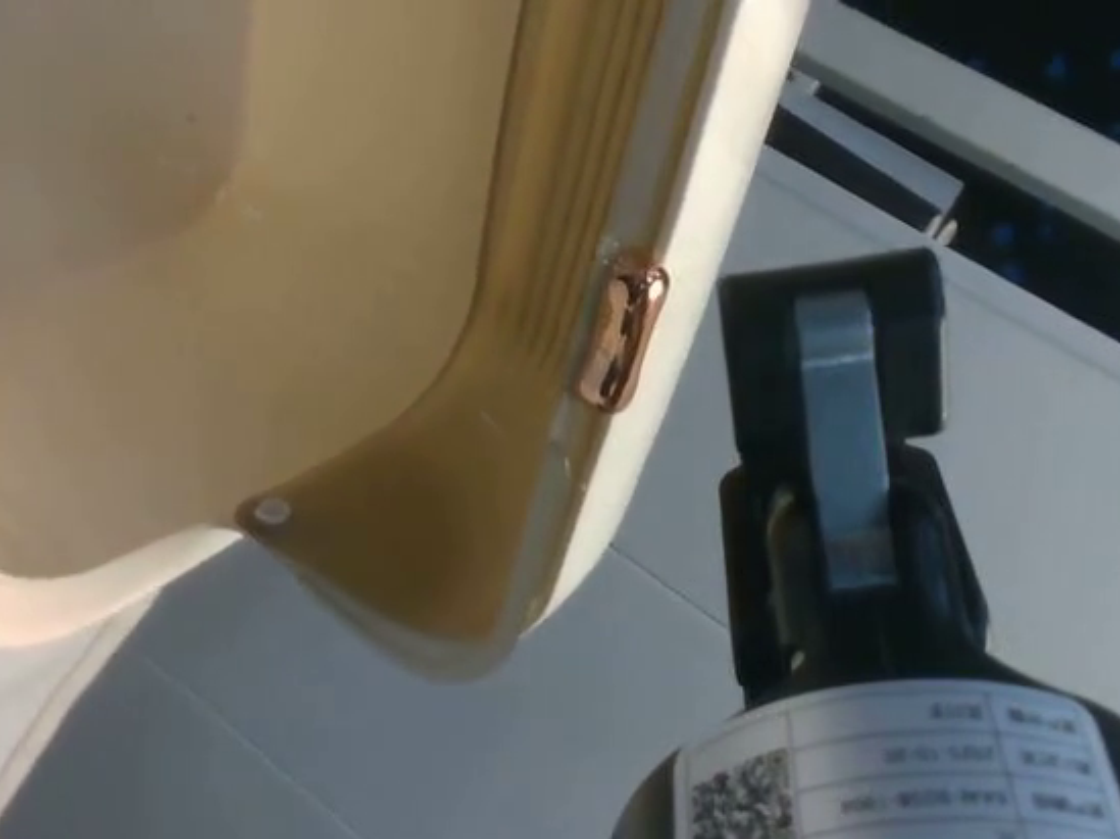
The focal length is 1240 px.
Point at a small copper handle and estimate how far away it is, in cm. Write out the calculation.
Location: (639, 284)
Edges: (595, 324), (648, 341)
Span in the image = sqrt((648 - 595)**2 + (341 - 324)**2) = 56 px
Real span ~ 1.3 cm
Distance = focal length * real span / span in the image = 1240 * 1.3 / 56 = 28.8 cm
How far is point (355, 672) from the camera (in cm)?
133.7
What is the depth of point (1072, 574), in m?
1.13
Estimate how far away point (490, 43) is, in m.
0.43
